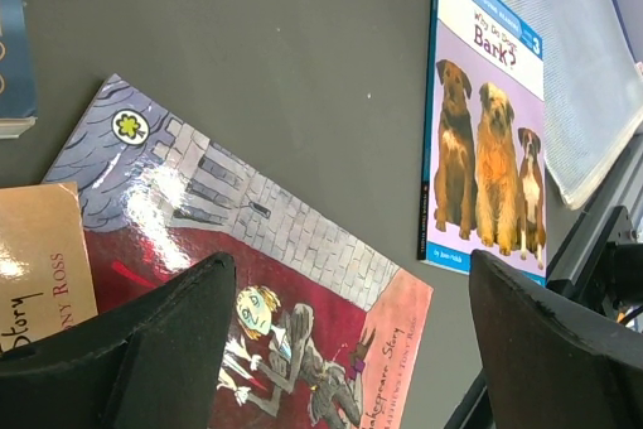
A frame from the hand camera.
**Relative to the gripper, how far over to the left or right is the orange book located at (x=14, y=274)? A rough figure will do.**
0.09 m to the left

